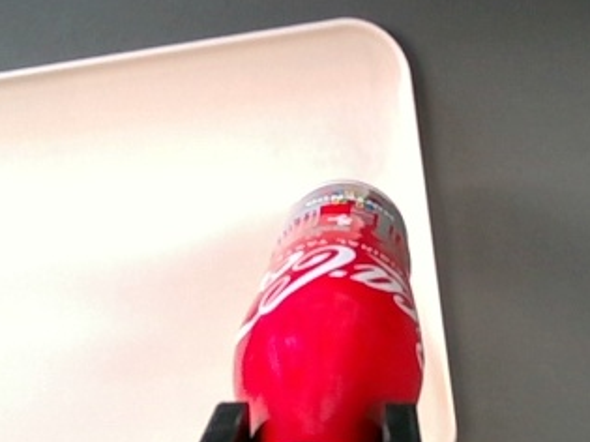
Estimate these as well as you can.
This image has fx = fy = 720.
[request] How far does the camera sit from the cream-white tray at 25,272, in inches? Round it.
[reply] 18 inches
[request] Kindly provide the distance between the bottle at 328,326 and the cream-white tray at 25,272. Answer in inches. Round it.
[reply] 13 inches
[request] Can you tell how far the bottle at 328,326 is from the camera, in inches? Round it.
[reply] 6 inches
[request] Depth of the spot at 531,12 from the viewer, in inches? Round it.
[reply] 15 inches
